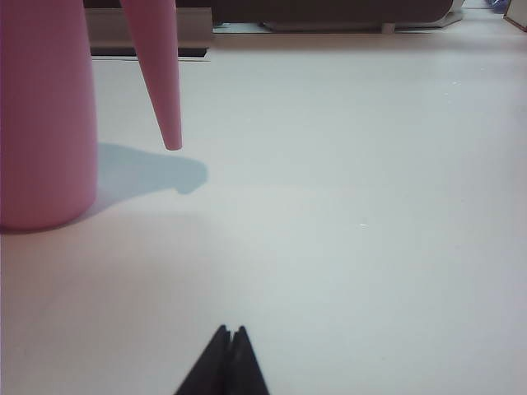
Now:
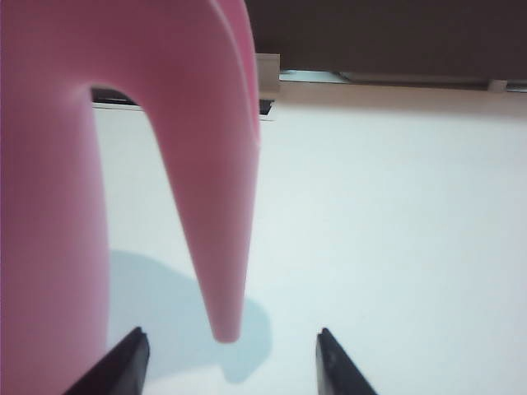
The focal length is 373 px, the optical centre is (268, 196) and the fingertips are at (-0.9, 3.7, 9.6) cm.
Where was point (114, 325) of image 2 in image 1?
[100, 178]
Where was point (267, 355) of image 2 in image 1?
[205, 181]
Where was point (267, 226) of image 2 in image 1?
[203, 124]
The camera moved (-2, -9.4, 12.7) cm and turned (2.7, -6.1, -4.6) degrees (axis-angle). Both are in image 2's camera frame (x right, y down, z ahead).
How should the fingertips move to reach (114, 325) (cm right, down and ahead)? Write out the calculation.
Same point in image 1: (100, 178)
Lens distortion: small
With the camera's turn undone = (100, 178) rotated by (-2.7, 6.1, 4.6) degrees = (147, 185)
Shift in y = 185 - 325 = -140 px
Pixels from centre = 185 - 196 = -11 px
Depth = (focal length * move down - pixels from centre * move ahead) / shift = (373 * (-9.4) - (-11) * 12.7) / (-140) = (-3506.2 - (-139.7)) / (-140) = -3366.5 / (-140) = 24.0 cm
Right of the camera = (x - centre x) * depth / focal length = (114 - 268) * 24.0 / 373 = -9.9 cm
Down from the camera = (y - centre y) * depth / focal length = (325 - 196) * 24.0 / 373 = 8.3 cm
Offset = (right, down, depth) - fingertips = (-9.9, 8.3, 24.0) - (-0.9, 3.7, 9.6) = (-9.0, 4.6, 14.4) cm
If I closed now, would that point be between the fingertips? no
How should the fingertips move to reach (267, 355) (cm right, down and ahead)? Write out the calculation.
Same point in image 1: (205, 181)
Lens distortion: small
With the camera's turn undone = (205, 181) rotated by (-2.7, 6.1, 4.6) degrees = (246, 195)
Shift in y = 195 - 355 = -160 px
Pixels from centre = 195 - 196 = -1 px
Depth = (focal length * move down - pixels from centre * move ahead) / shift = (373 * (-9.4) - (-1) * 12.7) / (-160) = (-3506.2 - (-12.7)) / (-160) = -3493.5 / (-160) = 21.8 cm
Right of the camera = (x - centre x) * depth / focal length = (267 - 268) * 21.8 / 373 = -0.1 cm
Down from the camera = (y - centre y) * depth / focal length = (355 - 196) * 21.8 / 373 = 9.3 cm
Offset = (right, down, depth) - fingertips = (-0.1, 9.3, 21.8) - (-0.9, 3.7, 9.6) = (0.8, 5.6, 12.2) cm
If I closed now, would that point be between the fingertips? no
